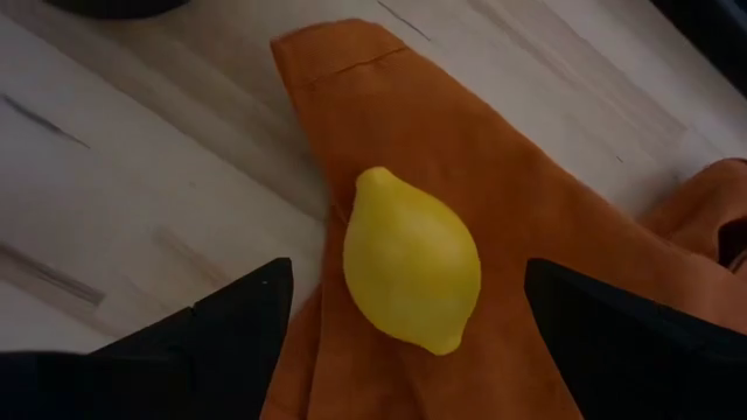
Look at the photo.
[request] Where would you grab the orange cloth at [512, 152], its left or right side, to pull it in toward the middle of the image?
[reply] left
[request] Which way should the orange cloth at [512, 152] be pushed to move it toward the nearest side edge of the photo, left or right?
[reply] right
